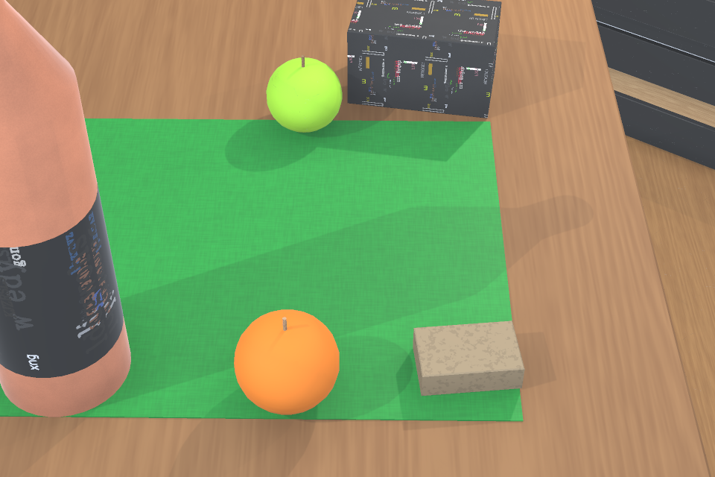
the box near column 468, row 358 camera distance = 79.5cm
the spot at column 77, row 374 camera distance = 76.3cm
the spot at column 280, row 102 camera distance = 96.4cm
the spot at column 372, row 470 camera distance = 75.7cm
